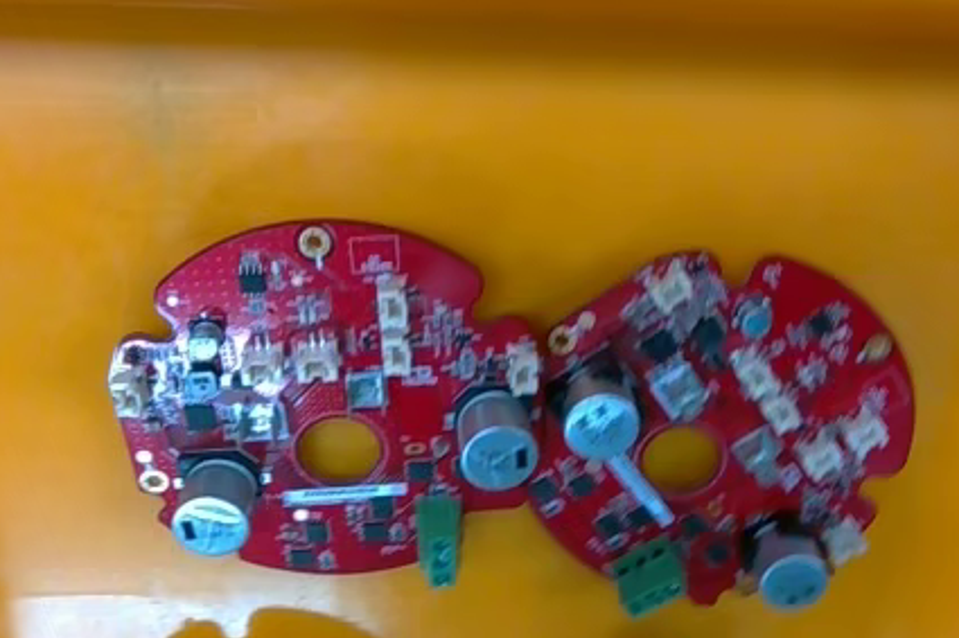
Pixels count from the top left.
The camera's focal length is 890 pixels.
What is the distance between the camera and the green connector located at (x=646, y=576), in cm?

21.2

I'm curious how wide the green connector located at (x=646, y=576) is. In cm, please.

1.6

